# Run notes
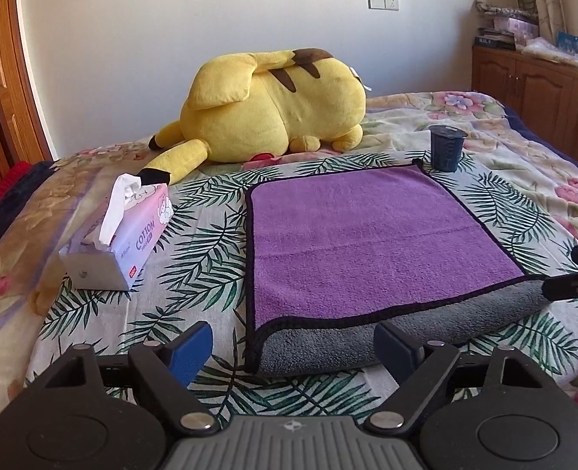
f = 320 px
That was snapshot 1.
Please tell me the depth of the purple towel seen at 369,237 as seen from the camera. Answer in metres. 0.347
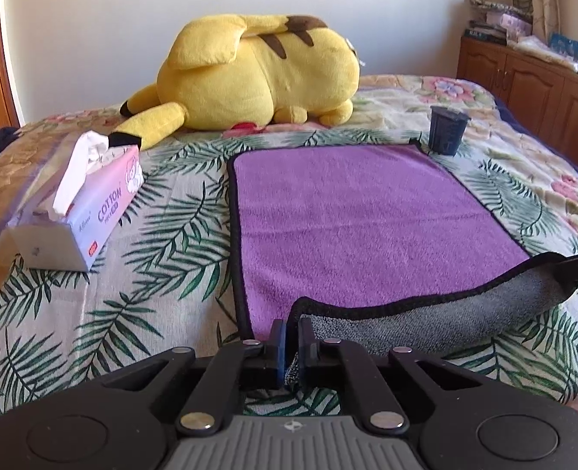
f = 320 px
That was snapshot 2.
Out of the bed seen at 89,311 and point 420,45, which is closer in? bed seen at 89,311
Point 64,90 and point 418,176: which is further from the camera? point 64,90
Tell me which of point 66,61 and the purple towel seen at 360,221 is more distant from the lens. point 66,61
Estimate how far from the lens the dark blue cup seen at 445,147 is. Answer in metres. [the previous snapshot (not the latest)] 0.463
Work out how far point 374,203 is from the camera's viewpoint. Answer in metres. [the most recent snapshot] 0.321
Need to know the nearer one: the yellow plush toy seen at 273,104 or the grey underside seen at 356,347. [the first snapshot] grey underside
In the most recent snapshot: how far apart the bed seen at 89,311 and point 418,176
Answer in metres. 0.382
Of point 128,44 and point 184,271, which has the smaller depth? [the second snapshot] point 184,271
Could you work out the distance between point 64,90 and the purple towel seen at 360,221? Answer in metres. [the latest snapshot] 1.708
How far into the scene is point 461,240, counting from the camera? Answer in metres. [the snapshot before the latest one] 0.329
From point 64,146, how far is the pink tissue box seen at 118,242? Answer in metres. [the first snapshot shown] 1.708
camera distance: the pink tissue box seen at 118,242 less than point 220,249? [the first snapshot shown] yes
